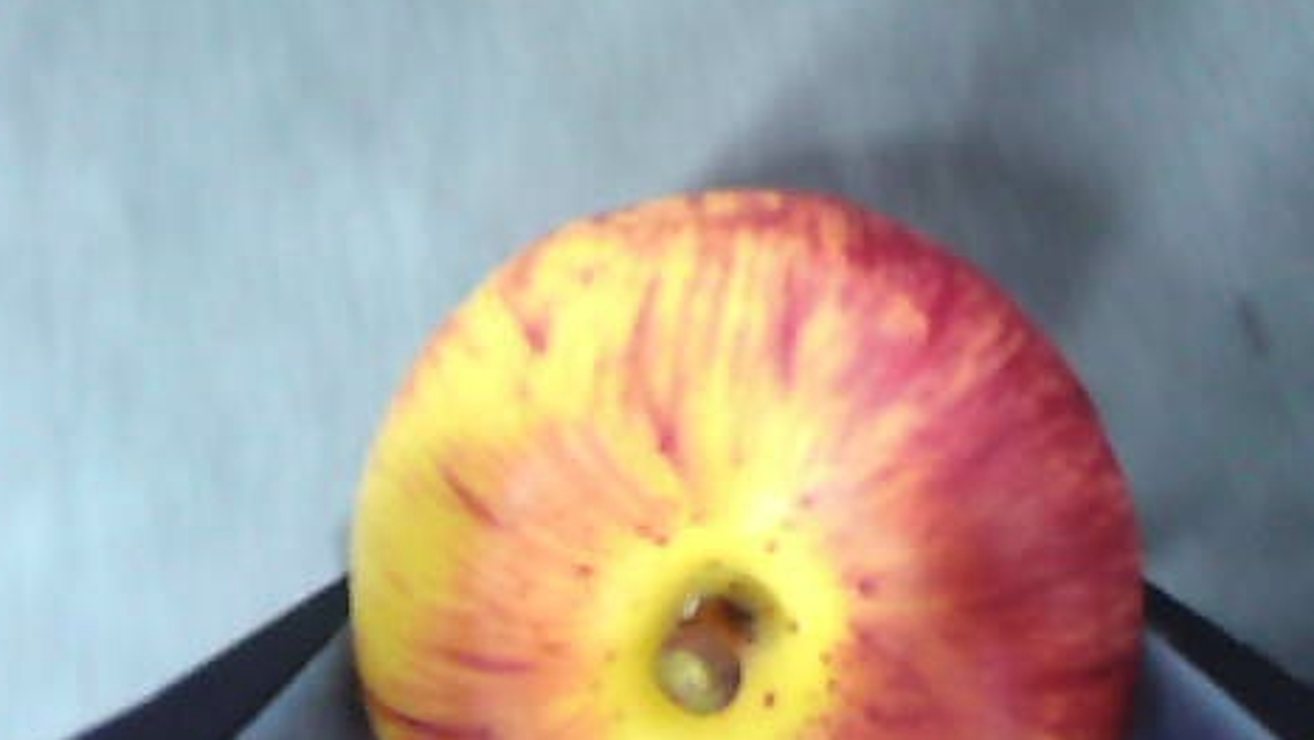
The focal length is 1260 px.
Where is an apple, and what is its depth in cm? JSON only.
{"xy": [749, 555], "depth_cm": 9.2}
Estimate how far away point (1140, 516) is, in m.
0.153
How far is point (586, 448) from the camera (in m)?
0.092
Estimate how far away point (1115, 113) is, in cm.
15.0
